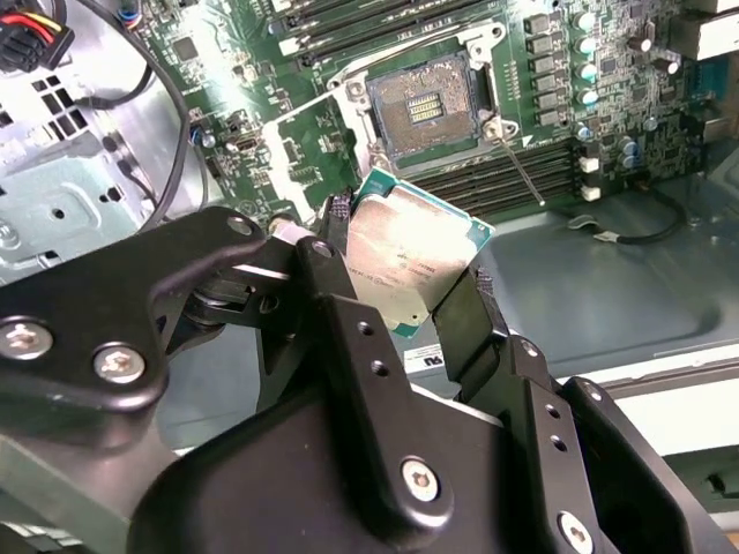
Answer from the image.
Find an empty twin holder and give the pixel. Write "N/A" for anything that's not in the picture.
N/A
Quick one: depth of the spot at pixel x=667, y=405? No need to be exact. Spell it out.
one hundred ninety-seven millimetres
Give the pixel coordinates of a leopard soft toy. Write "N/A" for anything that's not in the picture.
N/A
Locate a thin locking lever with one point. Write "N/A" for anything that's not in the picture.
x=517, y=162
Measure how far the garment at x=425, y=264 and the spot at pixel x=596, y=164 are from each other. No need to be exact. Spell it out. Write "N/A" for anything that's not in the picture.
N/A
